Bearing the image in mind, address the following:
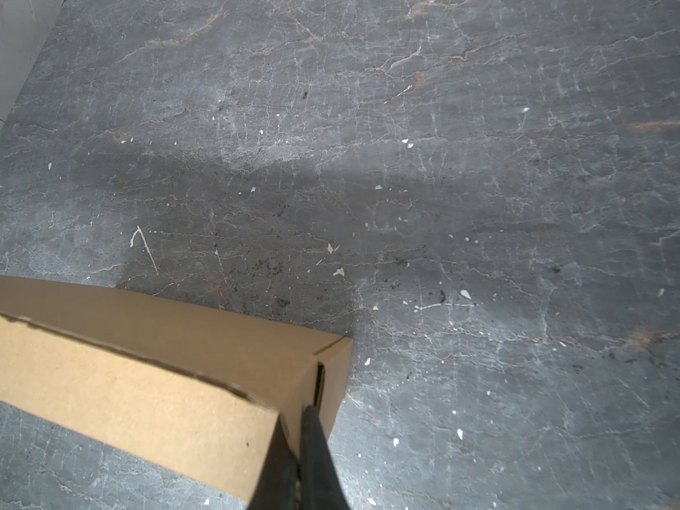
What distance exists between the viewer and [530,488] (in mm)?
236

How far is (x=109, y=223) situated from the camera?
32.6cm

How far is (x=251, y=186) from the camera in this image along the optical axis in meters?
0.315

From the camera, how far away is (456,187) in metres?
0.292

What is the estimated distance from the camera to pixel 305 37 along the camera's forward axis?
35.3 cm

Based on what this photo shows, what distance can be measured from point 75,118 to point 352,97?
0.403 metres

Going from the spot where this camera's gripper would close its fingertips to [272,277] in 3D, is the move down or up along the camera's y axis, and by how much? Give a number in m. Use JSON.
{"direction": "up", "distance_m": 0.029}

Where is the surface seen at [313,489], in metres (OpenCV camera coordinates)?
(-0.006, 0.047, 0.060)

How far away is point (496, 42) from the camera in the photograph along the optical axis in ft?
1.056

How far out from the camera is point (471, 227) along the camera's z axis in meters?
0.283

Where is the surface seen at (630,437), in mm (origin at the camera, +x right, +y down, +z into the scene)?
(209, 125, 239)

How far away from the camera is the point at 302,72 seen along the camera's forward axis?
0.341m

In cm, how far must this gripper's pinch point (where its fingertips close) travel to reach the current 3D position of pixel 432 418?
19.5

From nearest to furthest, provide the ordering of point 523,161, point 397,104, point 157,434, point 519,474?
point 157,434 < point 519,474 < point 523,161 < point 397,104

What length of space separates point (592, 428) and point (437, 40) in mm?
361

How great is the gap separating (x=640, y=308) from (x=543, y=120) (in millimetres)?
169

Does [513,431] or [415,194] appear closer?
[513,431]

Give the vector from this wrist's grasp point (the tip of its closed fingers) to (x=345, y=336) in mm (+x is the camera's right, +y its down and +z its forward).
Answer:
(15, 19, 169)

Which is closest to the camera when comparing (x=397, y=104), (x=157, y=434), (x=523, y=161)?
(x=157, y=434)

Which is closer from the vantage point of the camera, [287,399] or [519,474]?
[287,399]

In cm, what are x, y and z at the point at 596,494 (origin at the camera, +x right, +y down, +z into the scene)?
(18.2, 16.1, 23.3)

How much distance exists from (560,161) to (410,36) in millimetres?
198

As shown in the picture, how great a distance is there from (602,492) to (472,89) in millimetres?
331

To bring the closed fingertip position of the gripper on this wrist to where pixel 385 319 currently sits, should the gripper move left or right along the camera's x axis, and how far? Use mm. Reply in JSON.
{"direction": "right", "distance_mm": 52}

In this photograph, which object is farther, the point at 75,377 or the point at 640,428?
the point at 640,428

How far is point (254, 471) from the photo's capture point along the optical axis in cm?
8.1

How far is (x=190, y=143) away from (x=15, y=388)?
305 millimetres
